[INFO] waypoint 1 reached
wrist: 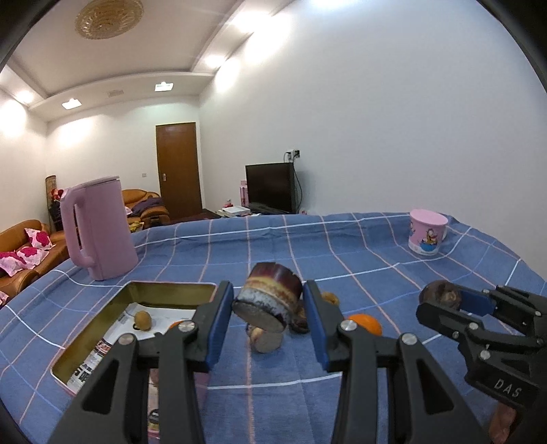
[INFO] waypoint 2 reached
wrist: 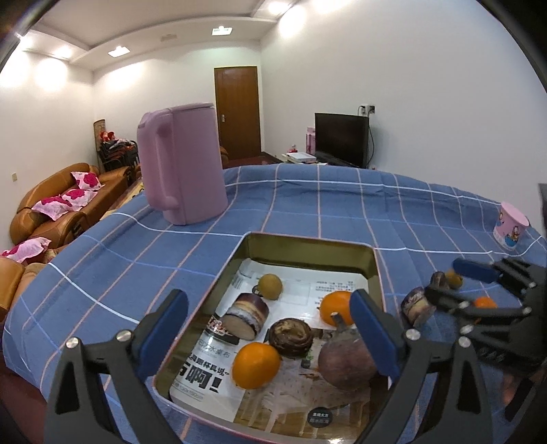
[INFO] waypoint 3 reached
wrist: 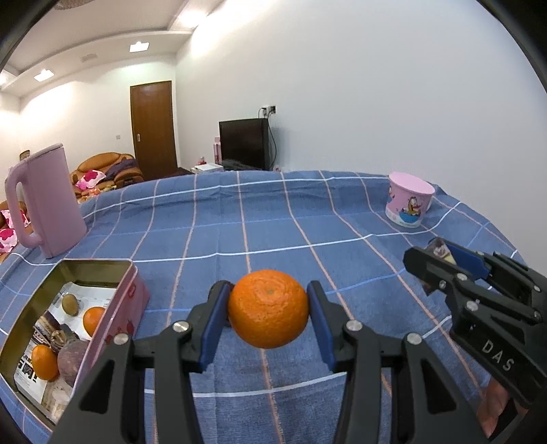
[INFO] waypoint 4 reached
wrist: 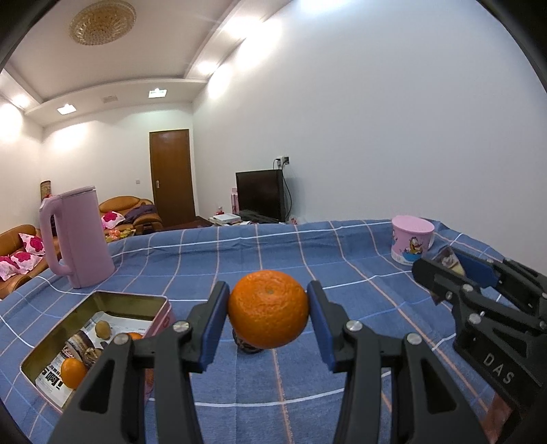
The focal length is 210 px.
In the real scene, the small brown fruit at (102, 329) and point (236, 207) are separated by 91.3 inches, point to point.
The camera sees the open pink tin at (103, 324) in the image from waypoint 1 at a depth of 7.3 inches.
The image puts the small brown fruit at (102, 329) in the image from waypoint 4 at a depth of 7.6 inches.
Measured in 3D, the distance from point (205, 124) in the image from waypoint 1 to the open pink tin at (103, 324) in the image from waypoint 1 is 166.9 inches.
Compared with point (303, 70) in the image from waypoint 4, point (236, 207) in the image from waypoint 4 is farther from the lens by 46.2 inches.
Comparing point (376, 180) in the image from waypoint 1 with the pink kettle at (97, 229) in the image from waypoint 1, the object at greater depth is point (376, 180) in the image from waypoint 1.
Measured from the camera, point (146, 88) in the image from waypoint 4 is 102.6 inches away.
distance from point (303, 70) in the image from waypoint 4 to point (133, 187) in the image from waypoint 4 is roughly 146.5 inches
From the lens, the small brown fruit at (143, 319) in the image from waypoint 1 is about 8.7 inches away.
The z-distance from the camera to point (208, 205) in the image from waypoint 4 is 147.9 inches.
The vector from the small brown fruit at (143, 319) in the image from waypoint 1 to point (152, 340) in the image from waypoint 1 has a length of 7.9 inches.
